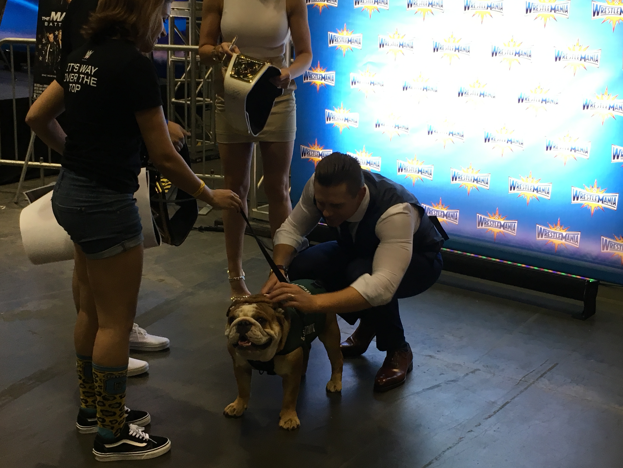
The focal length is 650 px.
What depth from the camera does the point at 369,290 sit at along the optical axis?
224 cm

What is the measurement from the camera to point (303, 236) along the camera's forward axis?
2734 mm

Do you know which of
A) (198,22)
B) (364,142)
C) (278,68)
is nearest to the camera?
(278,68)

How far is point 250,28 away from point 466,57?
137 cm

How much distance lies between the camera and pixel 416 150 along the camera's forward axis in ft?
13.0

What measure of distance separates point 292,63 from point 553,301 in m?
1.94

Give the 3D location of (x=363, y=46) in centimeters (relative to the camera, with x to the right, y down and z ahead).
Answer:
(32, -116, 404)

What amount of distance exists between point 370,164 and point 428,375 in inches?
70.0

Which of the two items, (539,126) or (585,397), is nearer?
(585,397)

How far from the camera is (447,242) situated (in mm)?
4027

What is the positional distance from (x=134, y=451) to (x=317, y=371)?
2.90 feet

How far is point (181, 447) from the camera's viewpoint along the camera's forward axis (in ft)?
7.18

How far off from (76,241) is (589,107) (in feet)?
8.75

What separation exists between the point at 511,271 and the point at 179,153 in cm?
218

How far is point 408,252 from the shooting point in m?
2.35

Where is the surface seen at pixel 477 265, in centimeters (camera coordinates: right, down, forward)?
(96, 18, 377)

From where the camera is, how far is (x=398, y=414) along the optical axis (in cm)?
242

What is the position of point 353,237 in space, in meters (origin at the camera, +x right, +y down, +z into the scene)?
(0.17, 0.01, 2.60)

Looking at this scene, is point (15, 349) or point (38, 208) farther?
point (15, 349)

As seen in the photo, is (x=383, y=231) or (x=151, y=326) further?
(x=151, y=326)

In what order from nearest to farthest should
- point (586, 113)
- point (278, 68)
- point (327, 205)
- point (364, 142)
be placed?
point (327, 205) → point (278, 68) → point (586, 113) → point (364, 142)

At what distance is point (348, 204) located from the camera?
231 centimetres

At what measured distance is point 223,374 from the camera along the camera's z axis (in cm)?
269
